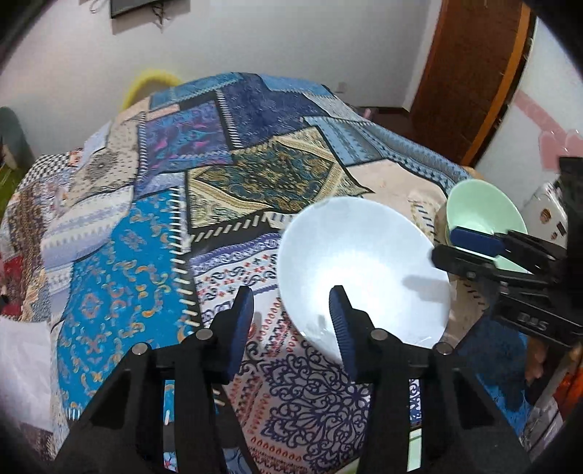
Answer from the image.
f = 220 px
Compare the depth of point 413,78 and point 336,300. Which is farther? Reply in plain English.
Point 413,78 is the more distant one.

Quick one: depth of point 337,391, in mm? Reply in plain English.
The camera is 134 millimeters from point 337,391.

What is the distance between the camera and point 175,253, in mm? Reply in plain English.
200 millimeters from the camera.

